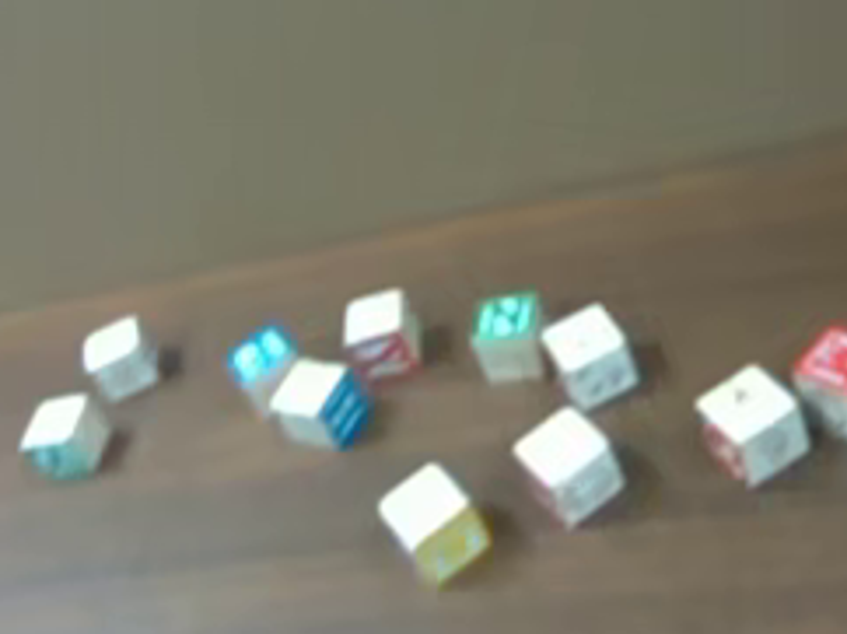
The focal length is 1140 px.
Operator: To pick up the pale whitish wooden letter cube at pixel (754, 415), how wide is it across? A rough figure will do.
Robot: A gripper closing on the pale whitish wooden letter cube at pixel (754, 415) needs an opening of about 4 cm.
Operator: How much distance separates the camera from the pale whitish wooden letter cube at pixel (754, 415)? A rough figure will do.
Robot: From the viewpoint of this photo, the pale whitish wooden letter cube at pixel (754, 415) is 45 cm away.
